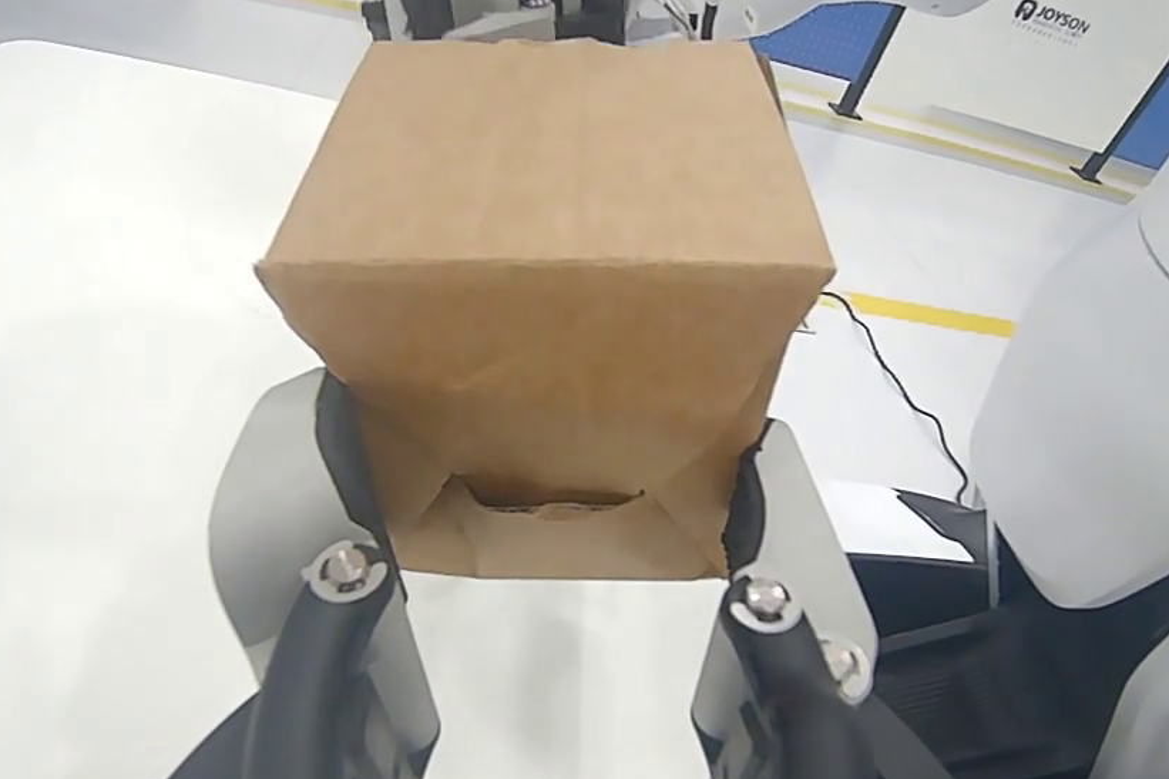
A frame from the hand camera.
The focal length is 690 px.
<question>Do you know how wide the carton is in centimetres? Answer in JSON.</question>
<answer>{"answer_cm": 7.2}</answer>
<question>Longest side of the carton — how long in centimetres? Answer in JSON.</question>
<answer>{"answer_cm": 10.7}</answer>
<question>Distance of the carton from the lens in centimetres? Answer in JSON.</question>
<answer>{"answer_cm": 9.3}</answer>
